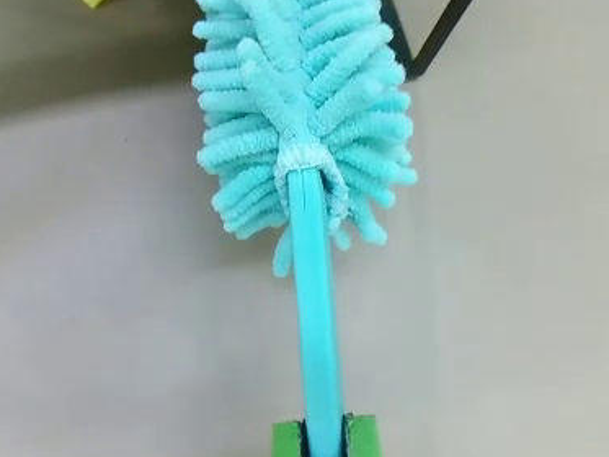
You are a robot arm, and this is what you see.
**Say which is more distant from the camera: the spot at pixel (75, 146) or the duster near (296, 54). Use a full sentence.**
Given the spot at pixel (75, 146) and the duster near (296, 54), the farther one from the lens is the spot at pixel (75, 146).

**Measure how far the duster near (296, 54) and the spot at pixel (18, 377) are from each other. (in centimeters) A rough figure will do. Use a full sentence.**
The Euclidean distance from the duster near (296, 54) to the spot at pixel (18, 377) measures 20 centimeters.

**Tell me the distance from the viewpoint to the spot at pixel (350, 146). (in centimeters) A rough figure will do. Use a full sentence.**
The spot at pixel (350, 146) has a depth from the camera of 17 centimeters.

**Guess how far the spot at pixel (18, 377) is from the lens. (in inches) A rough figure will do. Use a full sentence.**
The spot at pixel (18, 377) appears at a camera distance of 10 inches.

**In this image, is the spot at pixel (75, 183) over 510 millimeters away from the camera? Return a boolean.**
false

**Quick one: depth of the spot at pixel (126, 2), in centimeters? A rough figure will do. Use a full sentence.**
The spot at pixel (126, 2) has a depth from the camera of 31 centimeters.

